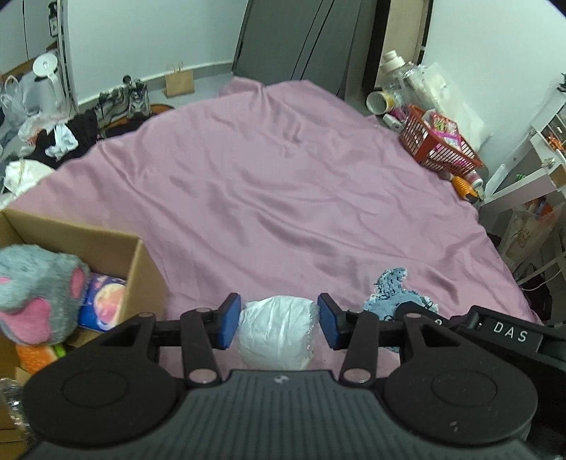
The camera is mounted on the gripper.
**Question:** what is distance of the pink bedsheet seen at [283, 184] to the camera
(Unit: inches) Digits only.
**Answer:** 12.4

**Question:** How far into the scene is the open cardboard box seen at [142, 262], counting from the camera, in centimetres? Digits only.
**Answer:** 14.9

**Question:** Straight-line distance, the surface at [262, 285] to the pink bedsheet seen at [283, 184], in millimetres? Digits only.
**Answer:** 130

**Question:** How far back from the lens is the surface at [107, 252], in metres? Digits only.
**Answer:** 0.162

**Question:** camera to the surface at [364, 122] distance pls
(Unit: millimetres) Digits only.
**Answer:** 449

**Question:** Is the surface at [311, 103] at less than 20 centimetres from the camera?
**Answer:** nope

